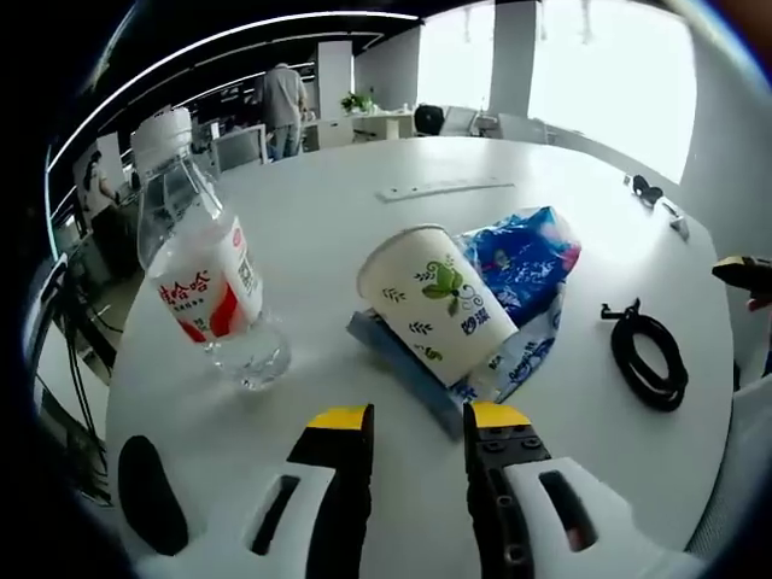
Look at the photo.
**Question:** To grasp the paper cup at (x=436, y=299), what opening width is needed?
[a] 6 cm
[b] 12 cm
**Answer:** a

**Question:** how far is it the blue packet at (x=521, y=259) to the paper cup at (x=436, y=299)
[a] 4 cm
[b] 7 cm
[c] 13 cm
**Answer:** c

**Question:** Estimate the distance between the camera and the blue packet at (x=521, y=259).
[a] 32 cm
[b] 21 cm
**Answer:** b

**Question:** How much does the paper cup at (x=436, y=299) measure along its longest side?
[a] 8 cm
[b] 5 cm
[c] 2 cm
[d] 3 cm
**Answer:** a

